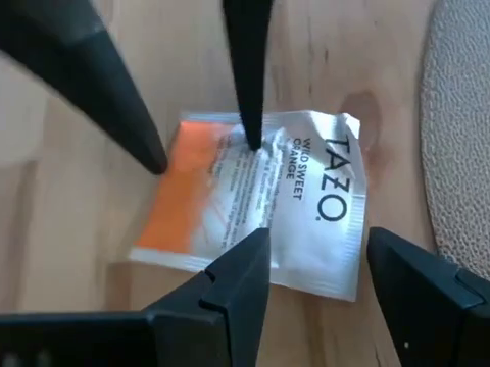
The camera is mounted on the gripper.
Operator: Tell me the horizontal and vertical moves to align the end effector with the packet. I need it in cm.
Robot: Left by 1.2 cm and up by 1.3 cm
Operator: Project the fingertip-to-packet vector onto the approach axis: how long is it in cm?
Robot: 1.5 cm
